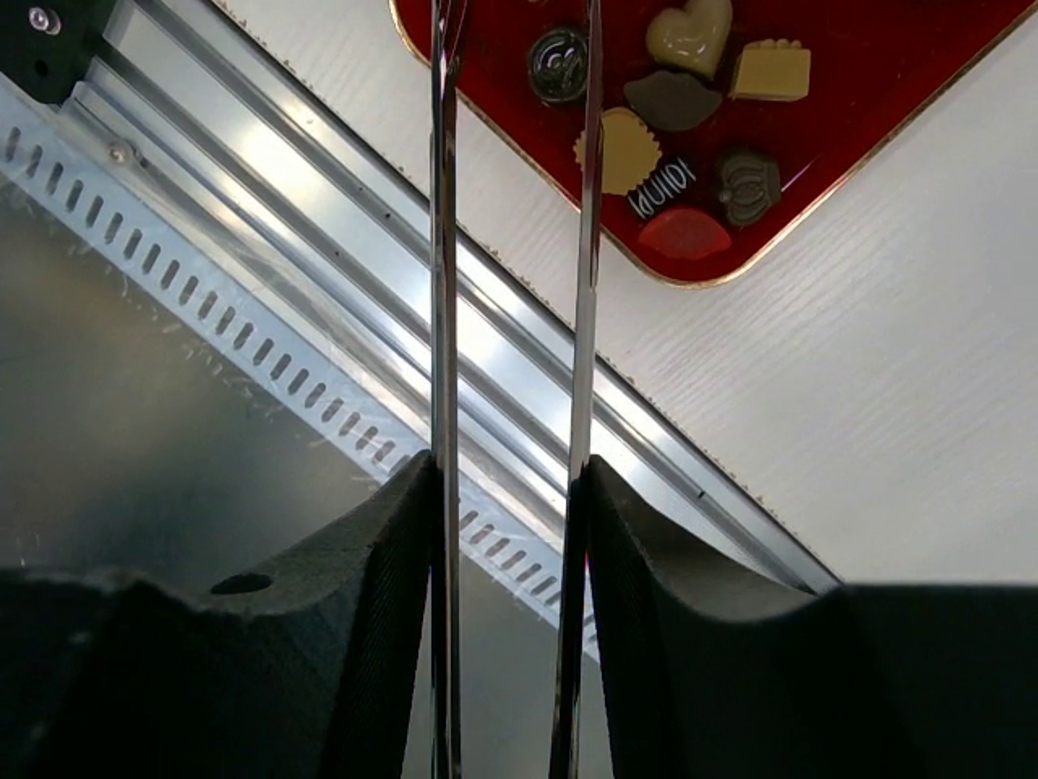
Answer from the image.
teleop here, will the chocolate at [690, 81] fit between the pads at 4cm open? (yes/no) Yes
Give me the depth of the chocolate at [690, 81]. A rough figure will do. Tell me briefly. In this image, the depth of the chocolate at [690, 81] is roughly 22cm.
